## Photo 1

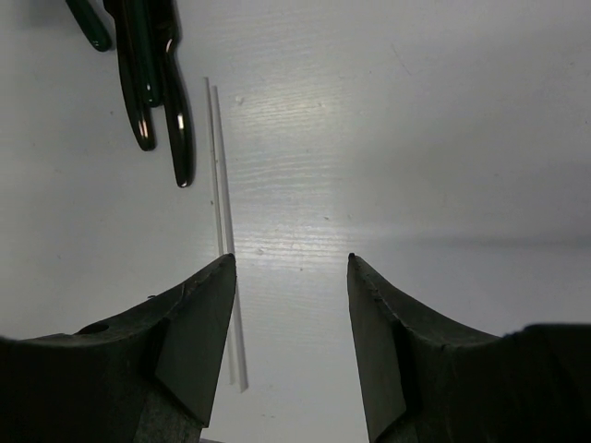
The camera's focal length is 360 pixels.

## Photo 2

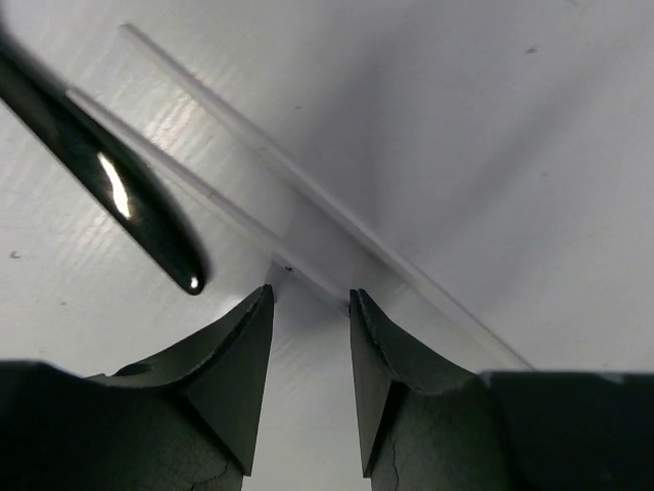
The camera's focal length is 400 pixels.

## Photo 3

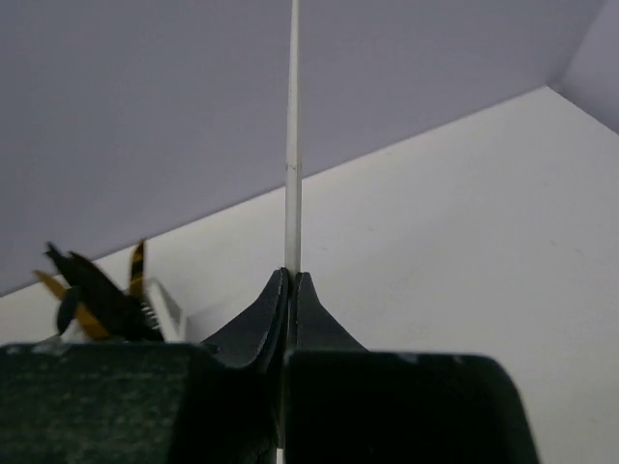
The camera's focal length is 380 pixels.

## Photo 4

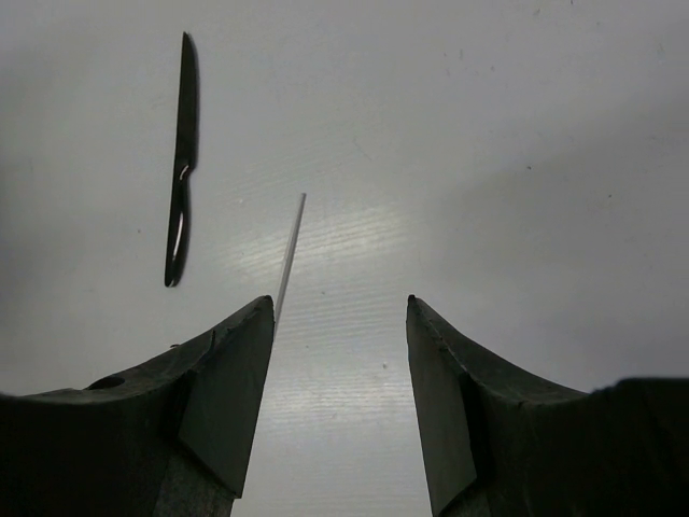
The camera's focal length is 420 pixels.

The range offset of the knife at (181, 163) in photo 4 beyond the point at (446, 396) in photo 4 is 27.0 centimetres.
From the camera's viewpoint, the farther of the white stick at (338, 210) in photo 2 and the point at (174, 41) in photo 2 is the white stick at (338, 210) in photo 2.
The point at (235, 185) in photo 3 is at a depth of 61.2 centimetres.
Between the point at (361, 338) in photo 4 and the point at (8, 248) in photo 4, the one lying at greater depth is the point at (8, 248) in photo 4.
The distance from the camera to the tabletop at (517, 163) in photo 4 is 26.8 centimetres.
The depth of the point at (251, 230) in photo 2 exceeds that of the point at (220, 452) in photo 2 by 5.8 centimetres.
